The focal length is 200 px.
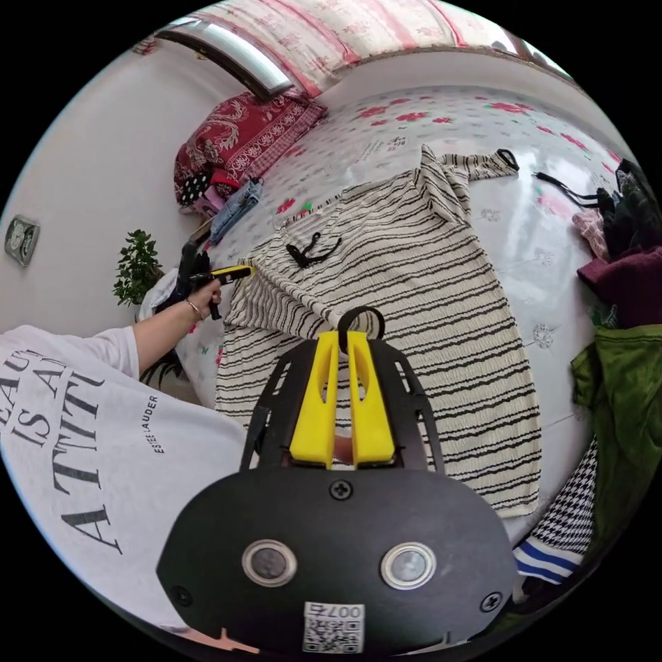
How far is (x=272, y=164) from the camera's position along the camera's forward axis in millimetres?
1229

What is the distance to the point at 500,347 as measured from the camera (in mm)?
242

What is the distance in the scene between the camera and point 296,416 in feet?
0.231

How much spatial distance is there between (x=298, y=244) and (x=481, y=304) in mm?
518

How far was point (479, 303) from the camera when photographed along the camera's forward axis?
0.279m

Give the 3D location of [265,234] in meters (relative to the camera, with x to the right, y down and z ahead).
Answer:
(-0.273, -0.403, 0.746)

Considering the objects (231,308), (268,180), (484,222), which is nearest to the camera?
(484,222)

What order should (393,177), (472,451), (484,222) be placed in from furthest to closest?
(393,177)
(484,222)
(472,451)

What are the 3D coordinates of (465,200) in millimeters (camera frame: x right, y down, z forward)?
(304, -298, 328)

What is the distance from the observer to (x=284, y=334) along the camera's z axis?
0.469 metres

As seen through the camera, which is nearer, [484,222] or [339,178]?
[484,222]

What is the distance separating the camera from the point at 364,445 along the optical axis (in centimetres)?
6.0

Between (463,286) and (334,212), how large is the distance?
0.450 m

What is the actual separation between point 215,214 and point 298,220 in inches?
43.36

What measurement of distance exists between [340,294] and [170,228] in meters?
1.918

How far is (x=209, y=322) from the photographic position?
0.730m

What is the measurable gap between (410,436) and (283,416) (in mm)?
48

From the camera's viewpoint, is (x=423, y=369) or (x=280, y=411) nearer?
(x=280, y=411)

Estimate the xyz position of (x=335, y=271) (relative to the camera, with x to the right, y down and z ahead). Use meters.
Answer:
(0.010, -0.141, 0.459)

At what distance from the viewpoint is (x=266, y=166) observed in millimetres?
1209

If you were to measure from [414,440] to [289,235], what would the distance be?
70.7 cm

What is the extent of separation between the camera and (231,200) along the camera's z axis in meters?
1.032

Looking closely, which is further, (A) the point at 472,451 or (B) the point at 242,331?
(B) the point at 242,331
